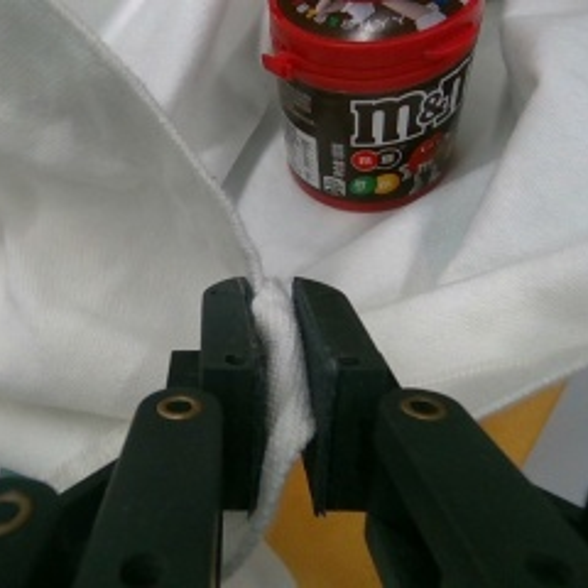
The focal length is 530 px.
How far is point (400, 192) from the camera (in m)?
0.19
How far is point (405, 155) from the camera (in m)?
0.18
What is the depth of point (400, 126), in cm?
16.5
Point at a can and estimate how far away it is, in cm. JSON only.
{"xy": [368, 60], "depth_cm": 14.6}
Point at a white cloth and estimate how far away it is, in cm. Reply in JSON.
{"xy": [77, 116], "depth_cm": 11.8}
